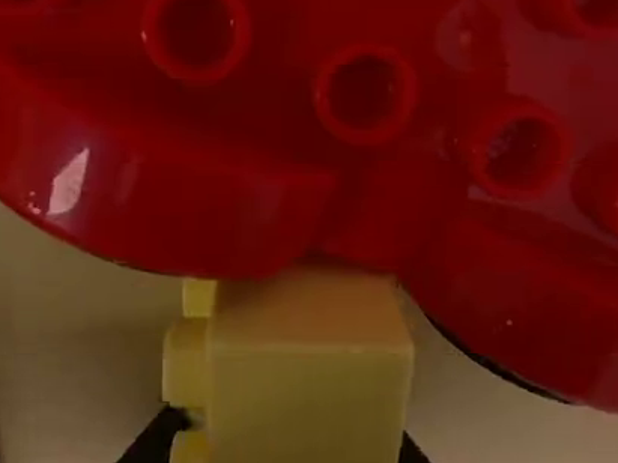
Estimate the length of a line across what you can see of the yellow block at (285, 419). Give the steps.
True span ≈ 2.1 cm
Edges: (200, 419), (403, 419)
Span in pixels = 403 - 200 = 203 px
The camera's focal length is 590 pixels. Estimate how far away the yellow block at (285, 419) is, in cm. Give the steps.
Depth = focal length × true span / span in pixels = 590 × 2.1 / 203 = 6.1 cm
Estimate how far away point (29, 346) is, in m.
0.091
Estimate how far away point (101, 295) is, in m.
0.088
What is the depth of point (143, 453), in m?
0.074
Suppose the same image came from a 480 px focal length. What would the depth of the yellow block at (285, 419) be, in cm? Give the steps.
Depth = focal length × true span / span in pixels = 480 × 2.1 / 203 = 5.0 cm
